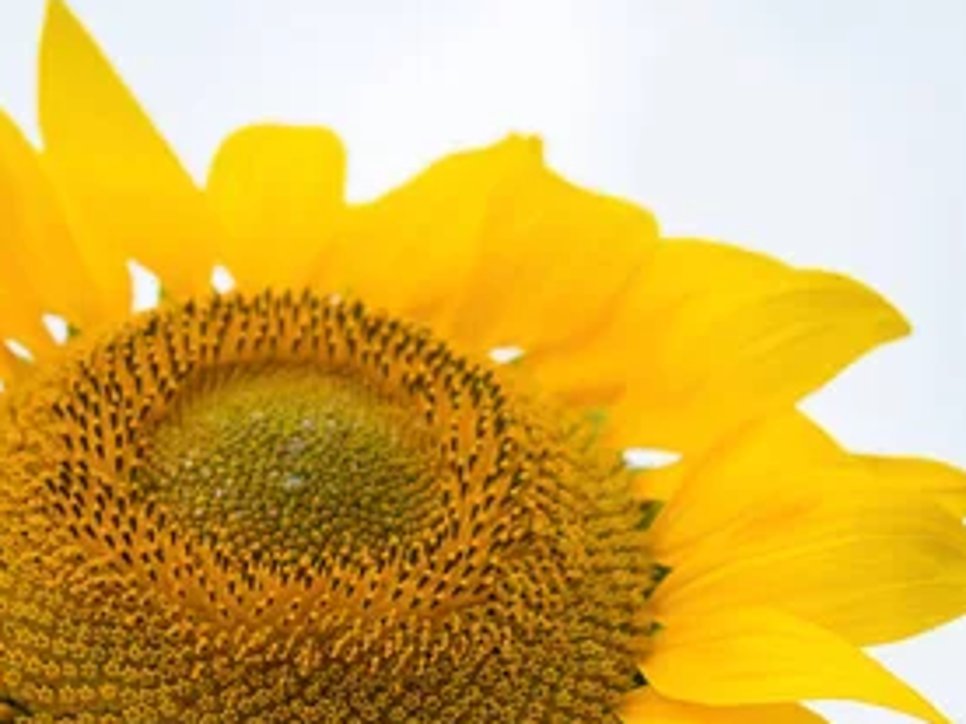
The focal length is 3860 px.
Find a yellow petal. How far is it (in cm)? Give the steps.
Pixel: (719, 344)
Opposite edges: (547, 382), (890, 306)
Size in pixels = sqrt((890 - 547)**2 + (382 - 306)**2) = 351 px
Physical size ~ 5.1 cm
Depth = focal length * physical size / size in pixels = 3860 * 5.1 / 351 = 56.1 cm
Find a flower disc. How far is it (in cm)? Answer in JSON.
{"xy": [295, 564], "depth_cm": 51.9}
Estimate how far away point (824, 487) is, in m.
0.531
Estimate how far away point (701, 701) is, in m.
0.509
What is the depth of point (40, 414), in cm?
54.7
